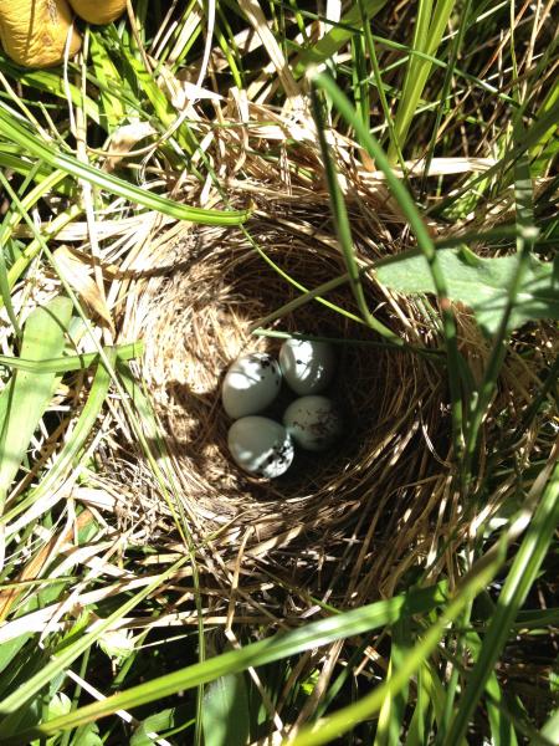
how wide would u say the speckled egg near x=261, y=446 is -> Maybe 2.0cm.
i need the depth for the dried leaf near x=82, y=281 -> I'd estimate 37.4cm.
